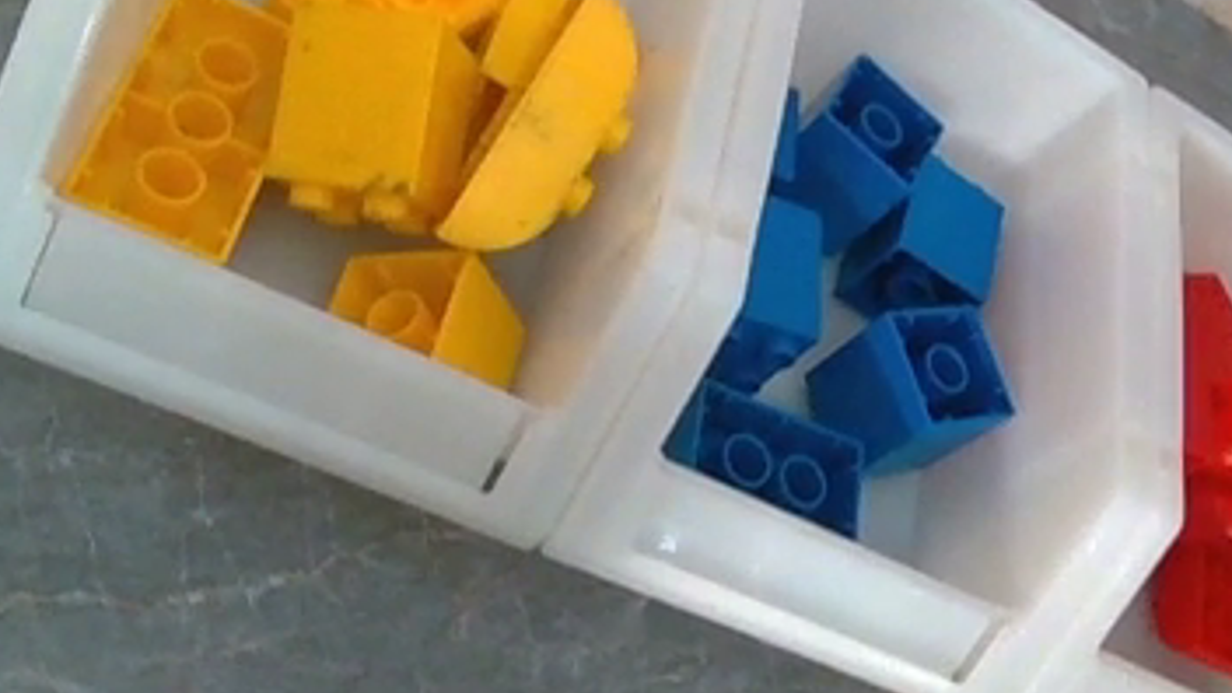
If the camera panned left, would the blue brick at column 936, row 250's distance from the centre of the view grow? Yes
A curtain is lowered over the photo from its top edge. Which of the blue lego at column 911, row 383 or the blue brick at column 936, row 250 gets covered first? The blue brick
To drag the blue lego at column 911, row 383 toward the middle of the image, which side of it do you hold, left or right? Left
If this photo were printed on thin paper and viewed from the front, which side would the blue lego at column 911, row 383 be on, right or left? Right
